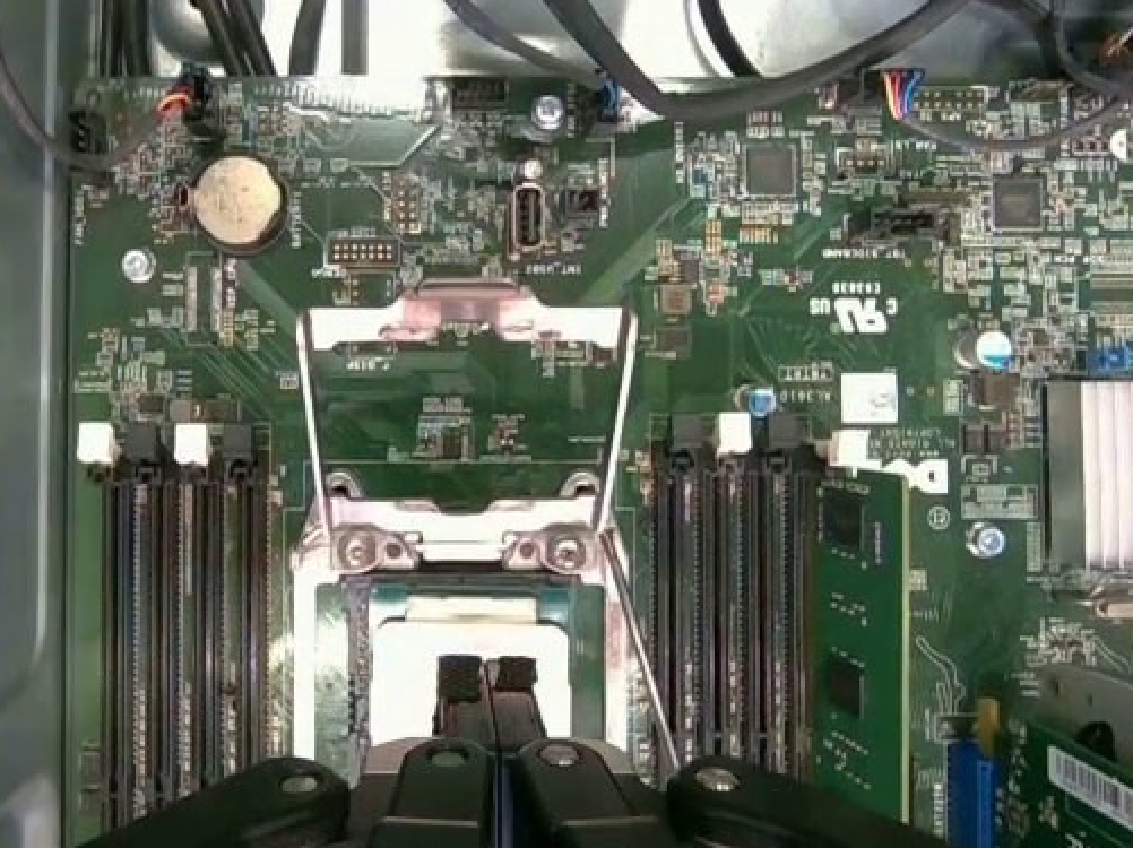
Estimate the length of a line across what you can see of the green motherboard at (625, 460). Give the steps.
Actual size ≈ 21.8 cm
Endpoints: (80, 460), (1070, 460)
Size in pixels = 1070 − 80 = 990 px
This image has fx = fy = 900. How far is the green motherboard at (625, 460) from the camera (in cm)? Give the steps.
Depth = focal length × actual size / size in pixels = 900 × 21.8 / 990 = 19.8 cm
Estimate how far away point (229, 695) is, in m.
0.202
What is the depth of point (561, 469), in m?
0.205
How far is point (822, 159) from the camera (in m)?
0.208
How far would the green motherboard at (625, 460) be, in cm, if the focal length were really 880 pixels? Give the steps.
Depth = focal length × actual size / size in pixels = 880 × 21.8 / 990 = 19.4 cm
